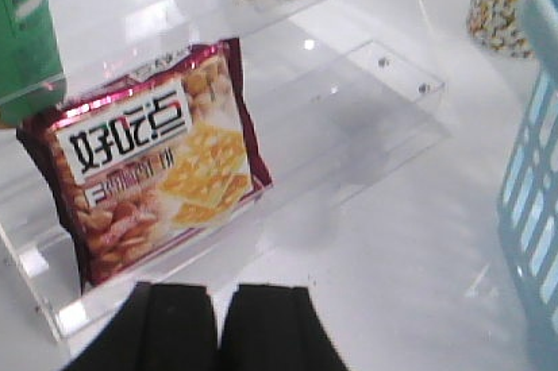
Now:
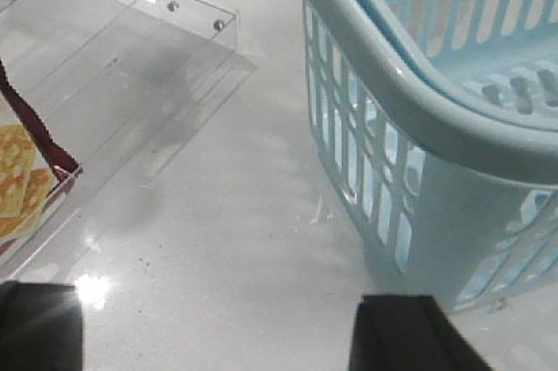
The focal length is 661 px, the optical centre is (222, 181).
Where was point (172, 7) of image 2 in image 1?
[382, 64]
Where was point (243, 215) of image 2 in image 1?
[412, 266]
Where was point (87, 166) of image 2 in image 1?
[277, 183]
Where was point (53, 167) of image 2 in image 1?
[252, 176]
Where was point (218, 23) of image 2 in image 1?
[424, 87]
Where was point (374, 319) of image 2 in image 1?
on the gripper
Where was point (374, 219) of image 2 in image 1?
[552, 304]
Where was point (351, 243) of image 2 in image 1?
[516, 323]
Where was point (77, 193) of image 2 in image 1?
[263, 204]
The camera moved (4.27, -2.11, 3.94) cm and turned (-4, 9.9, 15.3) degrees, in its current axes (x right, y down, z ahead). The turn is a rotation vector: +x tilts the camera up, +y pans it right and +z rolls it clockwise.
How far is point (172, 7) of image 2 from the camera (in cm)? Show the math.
Same point in image 1: (382, 64)
Lens distortion: small
Without the rotation = (382, 64) rotated by (4, -9.9, -15.3) degrees = (226, -4)
Parallax in x = 226 - 172 = 54 px
Pixels from centre = 226 - 222 = 4 px
Depth = (focal length * move right - pixels from centre * move ahead) / parallax = (661 * 4.27 - 4 * 3.94) / 54 = (2822.47 - 15.76) / 54 = 2806.71 / 54 = 52.0 cm
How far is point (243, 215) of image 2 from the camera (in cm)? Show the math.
Same point in image 1: (412, 266)
Lens distortion: small
Without the rotation = (412, 266) rotated by (4, -9.9, -15.3) degrees = (303, 182)
Parallax in x = 303 - 243 = 60 px
Pixels from centre = 303 - 222 = 81 px
Depth = (focal length * move right - pixels from centre * move ahead) / parallax = (661 * 4.27 - 81 * 3.94) / 60 = (2822.47 - 319.14) / 60 = 2503.33 / 60 = 41.7 cm
